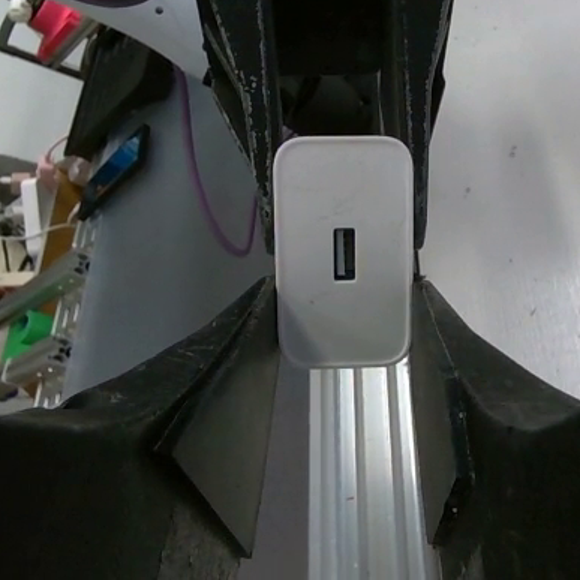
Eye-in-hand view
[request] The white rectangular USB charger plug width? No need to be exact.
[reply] 31 millimeters
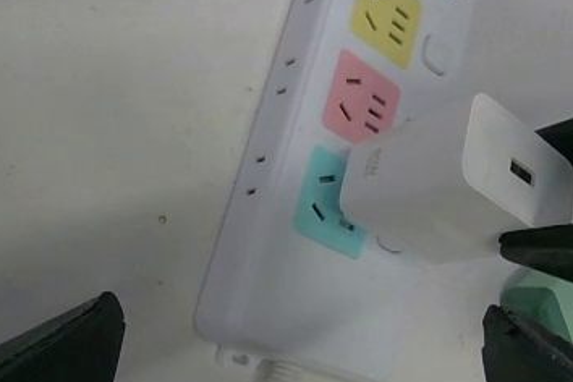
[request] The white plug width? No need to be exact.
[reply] 67 millimeters
